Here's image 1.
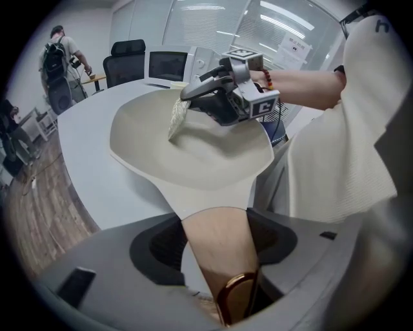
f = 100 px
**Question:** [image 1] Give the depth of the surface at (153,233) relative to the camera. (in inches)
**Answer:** 2.2in

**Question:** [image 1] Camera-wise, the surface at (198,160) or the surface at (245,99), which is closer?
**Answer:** the surface at (245,99)

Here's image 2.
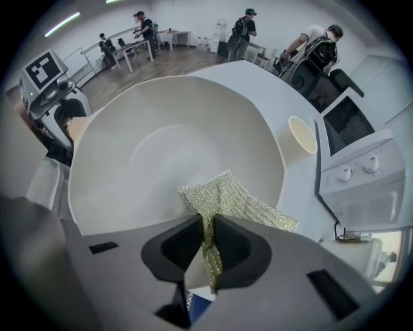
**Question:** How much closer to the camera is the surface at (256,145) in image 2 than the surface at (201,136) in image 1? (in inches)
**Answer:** 4.8in

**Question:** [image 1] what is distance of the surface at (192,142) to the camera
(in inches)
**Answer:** 9.4in

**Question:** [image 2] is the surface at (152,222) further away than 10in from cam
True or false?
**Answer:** false

